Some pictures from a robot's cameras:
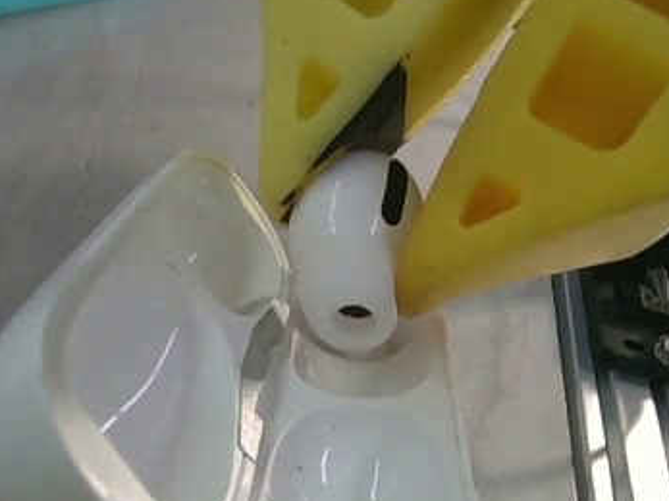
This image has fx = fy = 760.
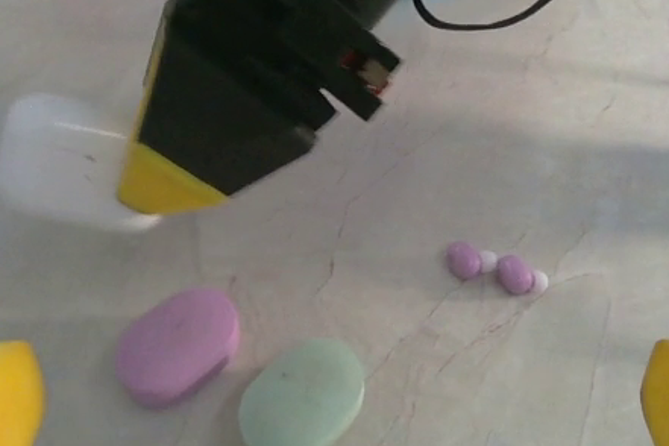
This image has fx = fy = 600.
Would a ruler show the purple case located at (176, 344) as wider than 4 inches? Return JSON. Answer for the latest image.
{"result": false}
